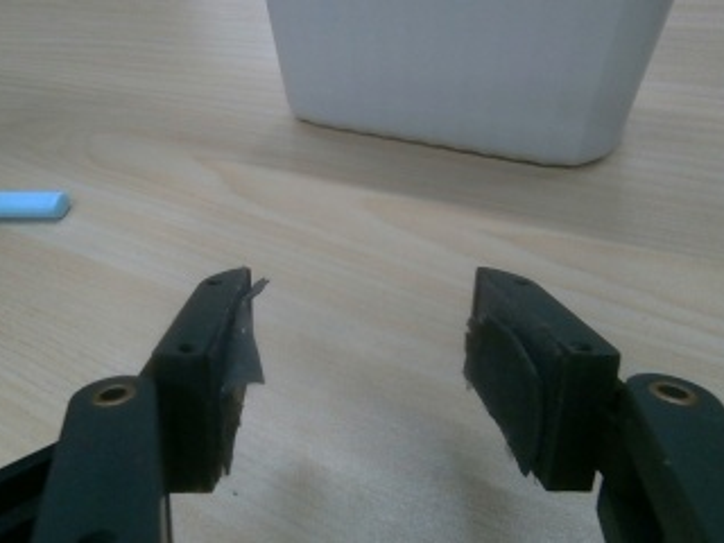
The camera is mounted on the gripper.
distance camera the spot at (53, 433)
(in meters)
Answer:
0.131 metres
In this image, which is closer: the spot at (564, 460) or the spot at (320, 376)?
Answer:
the spot at (564, 460)
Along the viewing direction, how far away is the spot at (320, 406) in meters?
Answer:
0.132 metres
